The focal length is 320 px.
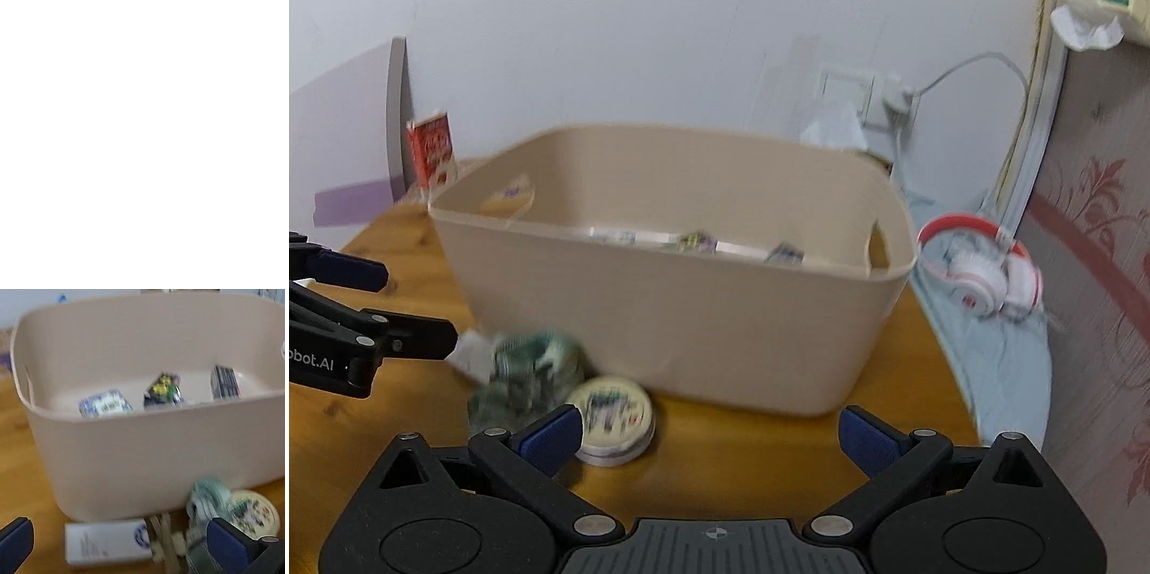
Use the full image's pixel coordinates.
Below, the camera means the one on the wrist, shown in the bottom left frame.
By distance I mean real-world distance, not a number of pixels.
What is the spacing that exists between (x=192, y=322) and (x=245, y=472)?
20.3cm

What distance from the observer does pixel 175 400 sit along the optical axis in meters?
0.36

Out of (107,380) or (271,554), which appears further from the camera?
(107,380)

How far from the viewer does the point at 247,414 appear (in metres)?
0.19

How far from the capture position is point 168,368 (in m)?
0.39

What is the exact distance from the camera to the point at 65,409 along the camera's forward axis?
35.2cm

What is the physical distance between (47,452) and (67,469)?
0.02m

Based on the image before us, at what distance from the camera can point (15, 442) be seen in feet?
1.03

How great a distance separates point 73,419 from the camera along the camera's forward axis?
6.20 inches

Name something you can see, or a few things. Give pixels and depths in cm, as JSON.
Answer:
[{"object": "crumpled green-white packet", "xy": [207, 504], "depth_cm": 20.1}, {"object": "round tin", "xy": [255, 514], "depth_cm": 23.4}, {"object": "beige plastic bin", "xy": [165, 457], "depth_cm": 19.4}, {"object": "white box", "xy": [105, 544], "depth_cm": 21.7}]

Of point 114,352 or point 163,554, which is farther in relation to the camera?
point 114,352

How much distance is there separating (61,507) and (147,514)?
65 millimetres

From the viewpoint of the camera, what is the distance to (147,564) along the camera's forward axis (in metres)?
0.22

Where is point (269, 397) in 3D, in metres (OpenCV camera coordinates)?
(0.076, -0.021, 0.182)

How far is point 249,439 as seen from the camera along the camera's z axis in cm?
20.7

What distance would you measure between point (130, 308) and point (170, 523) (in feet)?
0.74

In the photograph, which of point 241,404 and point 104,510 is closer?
point 241,404

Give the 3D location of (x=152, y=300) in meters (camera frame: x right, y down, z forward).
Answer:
(0.012, -0.144, 0.331)
